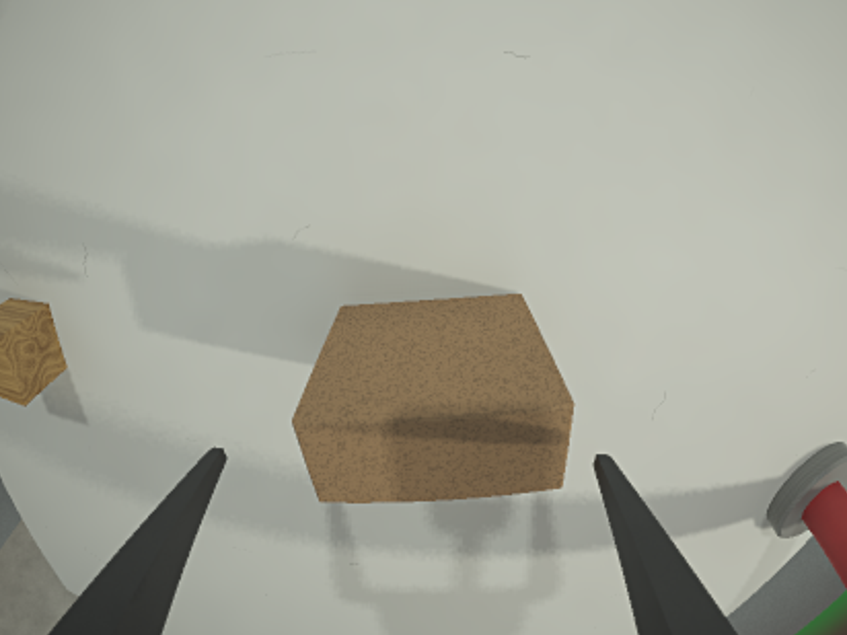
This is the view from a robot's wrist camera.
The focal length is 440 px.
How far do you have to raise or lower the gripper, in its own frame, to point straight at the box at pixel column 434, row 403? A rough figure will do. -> 10 mm up
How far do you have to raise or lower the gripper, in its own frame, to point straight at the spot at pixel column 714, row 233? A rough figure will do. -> 36 mm up
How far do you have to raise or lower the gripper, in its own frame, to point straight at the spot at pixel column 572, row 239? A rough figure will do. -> 32 mm up
